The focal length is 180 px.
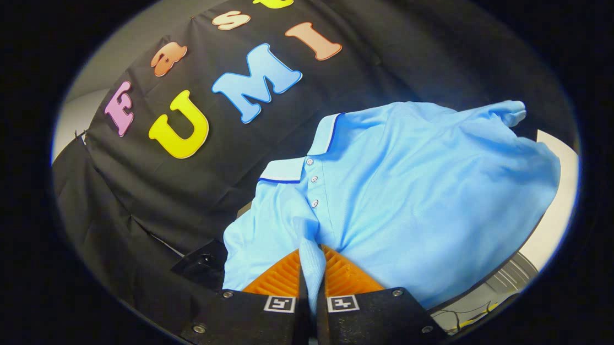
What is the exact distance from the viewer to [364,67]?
2.375 ft

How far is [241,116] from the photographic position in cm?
74.9

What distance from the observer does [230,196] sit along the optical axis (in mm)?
842

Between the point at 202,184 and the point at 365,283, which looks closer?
the point at 365,283

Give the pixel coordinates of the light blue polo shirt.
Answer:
(401, 189)

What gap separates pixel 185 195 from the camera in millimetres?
760

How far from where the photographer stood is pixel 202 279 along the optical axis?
407 millimetres

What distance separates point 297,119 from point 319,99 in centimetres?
14.8

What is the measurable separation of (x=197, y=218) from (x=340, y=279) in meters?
0.947

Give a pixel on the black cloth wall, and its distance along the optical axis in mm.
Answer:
[169,189], 716 mm

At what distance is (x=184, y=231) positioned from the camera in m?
0.760

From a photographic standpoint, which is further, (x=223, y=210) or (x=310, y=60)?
(x=223, y=210)

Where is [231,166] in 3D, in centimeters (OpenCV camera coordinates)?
(-36.3, -3.1, 80.9)

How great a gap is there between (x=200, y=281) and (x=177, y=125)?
2.565ft

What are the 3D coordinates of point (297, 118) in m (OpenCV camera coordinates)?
(-0.047, -0.282, 0.780)

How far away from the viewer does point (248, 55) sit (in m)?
0.630

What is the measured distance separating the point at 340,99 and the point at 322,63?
225 mm

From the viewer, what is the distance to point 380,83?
2.521 feet

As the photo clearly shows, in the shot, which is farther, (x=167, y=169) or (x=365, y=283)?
(x=167, y=169)
